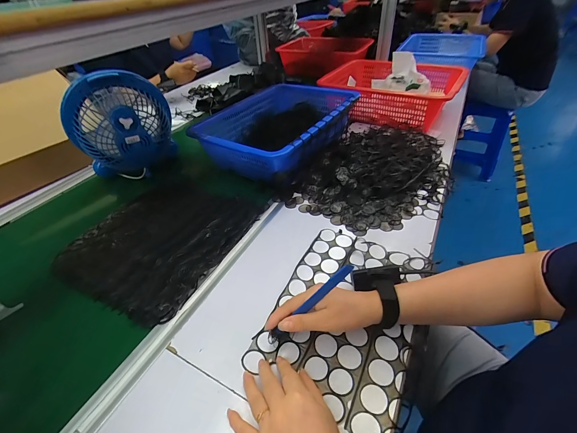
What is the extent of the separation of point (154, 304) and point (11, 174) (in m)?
0.513

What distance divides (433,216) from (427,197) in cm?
5.7

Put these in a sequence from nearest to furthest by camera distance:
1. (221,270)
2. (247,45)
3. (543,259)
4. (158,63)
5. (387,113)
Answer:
(543,259) < (221,270) < (387,113) < (158,63) < (247,45)

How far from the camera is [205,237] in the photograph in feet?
1.790

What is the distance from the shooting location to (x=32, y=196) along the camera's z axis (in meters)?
0.677

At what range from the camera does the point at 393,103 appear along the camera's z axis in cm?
77.6

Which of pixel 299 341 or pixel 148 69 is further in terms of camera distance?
pixel 148 69

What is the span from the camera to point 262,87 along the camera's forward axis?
1.041 m

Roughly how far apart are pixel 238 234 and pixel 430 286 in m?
0.339

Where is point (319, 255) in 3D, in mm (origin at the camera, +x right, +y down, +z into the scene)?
(55, 70, 499)

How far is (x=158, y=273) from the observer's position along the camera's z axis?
19.11 inches

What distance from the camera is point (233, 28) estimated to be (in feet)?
4.186

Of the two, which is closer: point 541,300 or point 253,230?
point 541,300

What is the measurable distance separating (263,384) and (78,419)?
0.750 feet

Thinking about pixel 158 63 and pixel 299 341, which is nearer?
pixel 299 341

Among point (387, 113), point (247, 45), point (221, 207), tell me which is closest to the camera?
point (221, 207)

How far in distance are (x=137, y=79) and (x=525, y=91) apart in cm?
185.6

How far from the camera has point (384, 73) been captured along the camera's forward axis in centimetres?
100.1

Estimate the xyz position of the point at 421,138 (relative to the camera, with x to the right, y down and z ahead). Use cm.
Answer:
(36.1, -21.2, 75.7)

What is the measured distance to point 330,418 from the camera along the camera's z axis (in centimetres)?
28.5

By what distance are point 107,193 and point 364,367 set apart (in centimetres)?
74.5

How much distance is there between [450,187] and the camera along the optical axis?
630 millimetres

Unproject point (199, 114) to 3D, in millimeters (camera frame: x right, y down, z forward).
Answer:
(-322, -368, 1013)
